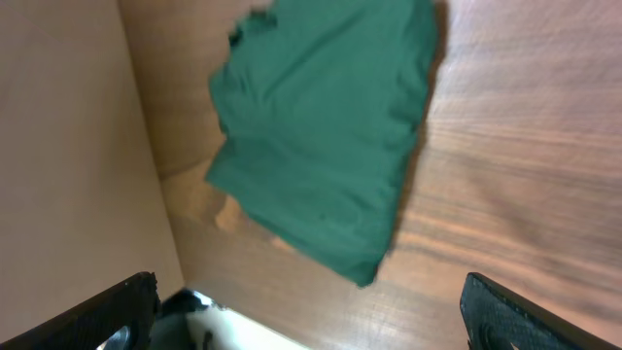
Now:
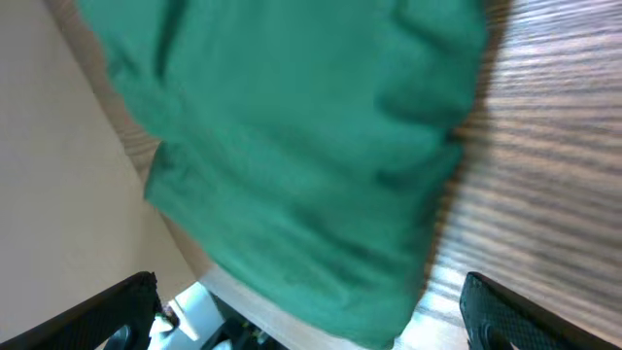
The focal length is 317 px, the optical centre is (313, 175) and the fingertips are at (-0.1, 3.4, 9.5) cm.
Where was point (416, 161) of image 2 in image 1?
[399, 138]
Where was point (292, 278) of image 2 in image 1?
[324, 214]
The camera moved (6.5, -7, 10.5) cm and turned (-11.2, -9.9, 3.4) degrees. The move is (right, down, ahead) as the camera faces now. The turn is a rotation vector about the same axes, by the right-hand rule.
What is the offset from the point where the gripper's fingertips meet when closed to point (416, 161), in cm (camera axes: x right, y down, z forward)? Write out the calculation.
Same point in image 1: (399, 138)
Lens distortion: small
Without the rotation = (399, 138) rotated by (11.2, 9.9, -3.4) degrees = (463, 60)
Parallax in y = 60 - 161 = -101 px
Pixels from centre = 60 - 175 = -115 px
Depth = (focal length · move down - pixels from centre · move ahead) / parallax = (317 · (-7) - (-115) · 10.5) / (-101) = (-2219 - (-1207.5)) / (-101) = -1011.5 / (-101) = 10.0 cm
Right of the camera = (x - centre x) · depth / focal length = (416 - 313) · 10.0 / 317 = 3.2 cm
Down from the camera = (y - centre y) · depth / focal length = (161 - 175) · 10.0 / 317 = -0.4 cm
Offset = (right, down, depth) - fingertips = (3.2, -0.4, 10.0) - (-0.1, 3.4, 9.5) = (3.3, -3.8, 0.5) cm
Is that point where the fingertips would close? no
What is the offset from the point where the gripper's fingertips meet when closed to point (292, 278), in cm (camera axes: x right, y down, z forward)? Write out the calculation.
Same point in image 1: (324, 214)
Lens distortion: small
Without the rotation = (324, 214) rotated by (11.2, 9.9, -3.4) degrees = (380, 149)
Parallax in y = 149 - 278 = -129 px
Pixels from centre = 149 - 175 = -26 px
Depth = (focal length · move down - pixels from centre · move ahead) / parallax = (317 · (-7) - (-26) · 10.5) / (-129) = (-2219 - (-273)) / (-129) = -1946 / (-129) = 15.1 cm
Right of the camera = (x - centre x) · depth / focal length = (292 - 313) · 15.1 / 317 = -1.0 cm
Down from the camera = (y - centre y) · depth / focal length = (278 - 175) · 15.1 / 317 = 4.9 cm
Offset = (right, down, depth) - fingertips = (-1.0, 4.9, 15.1) - (-0.1, 3.4, 9.5) = (-0.9, 1.5, 5.6) cm
Is that point where the fingertips would close? no
